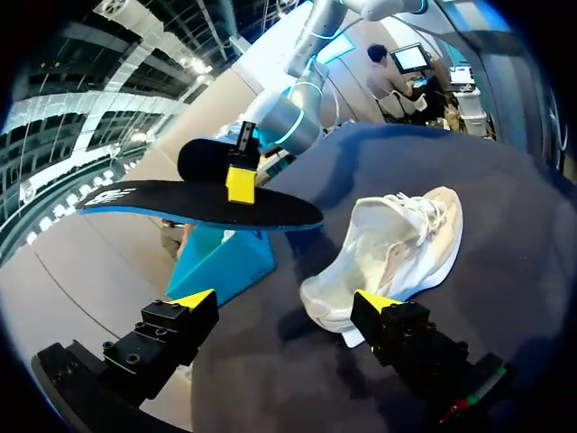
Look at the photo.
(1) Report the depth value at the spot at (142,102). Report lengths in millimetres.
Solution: Close to 3519 mm.
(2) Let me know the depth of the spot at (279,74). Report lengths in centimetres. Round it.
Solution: Roughly 150 cm from the viewpoint.
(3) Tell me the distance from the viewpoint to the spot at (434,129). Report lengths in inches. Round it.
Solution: Depth: 16 in.
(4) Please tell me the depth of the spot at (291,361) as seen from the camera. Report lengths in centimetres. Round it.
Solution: It's roughly 25 cm from the lens.
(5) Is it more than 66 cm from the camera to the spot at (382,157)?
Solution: No
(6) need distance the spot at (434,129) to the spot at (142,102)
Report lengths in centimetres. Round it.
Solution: Just about 642 cm.
